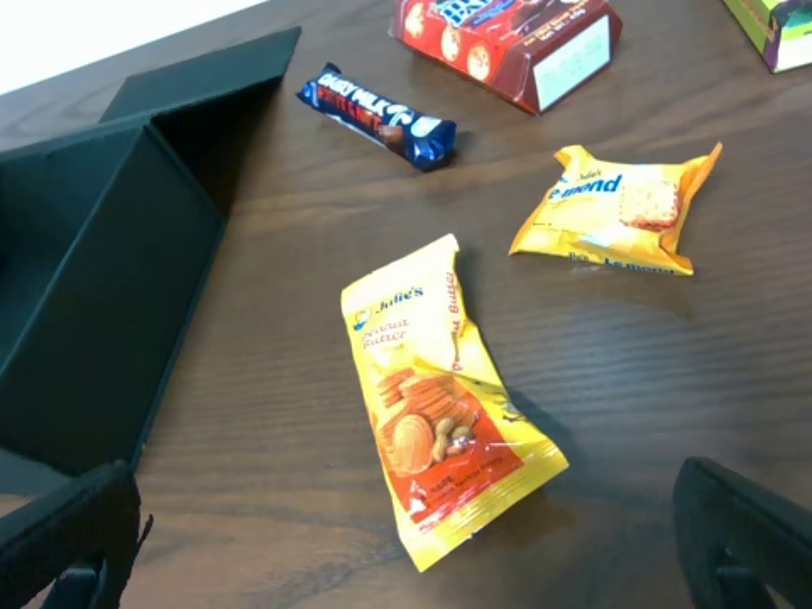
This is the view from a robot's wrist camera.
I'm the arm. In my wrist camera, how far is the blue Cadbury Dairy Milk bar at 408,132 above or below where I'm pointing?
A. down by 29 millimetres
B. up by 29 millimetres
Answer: B
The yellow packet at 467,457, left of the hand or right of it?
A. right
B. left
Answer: A
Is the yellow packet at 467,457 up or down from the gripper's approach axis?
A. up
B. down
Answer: B
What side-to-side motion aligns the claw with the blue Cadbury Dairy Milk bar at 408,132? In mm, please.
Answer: right by 4 millimetres
